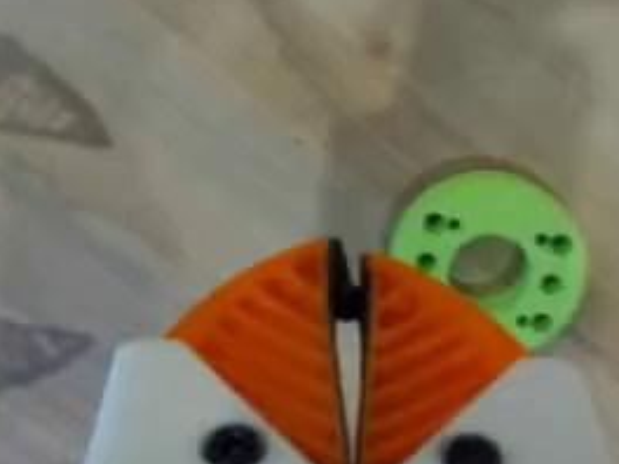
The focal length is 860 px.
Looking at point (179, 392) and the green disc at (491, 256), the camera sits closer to point (179, 392).
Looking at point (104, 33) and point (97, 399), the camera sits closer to point (104, 33).
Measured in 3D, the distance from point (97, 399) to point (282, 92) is 7.3 inches.
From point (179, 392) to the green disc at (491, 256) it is 10.8 inches.
